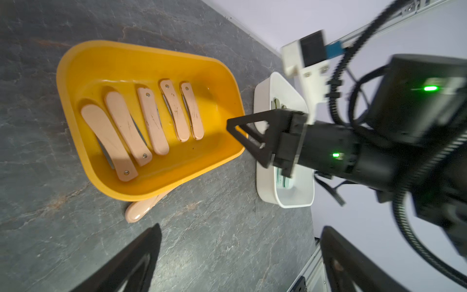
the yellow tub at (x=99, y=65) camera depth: 19 cm
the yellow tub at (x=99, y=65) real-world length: 24 cm
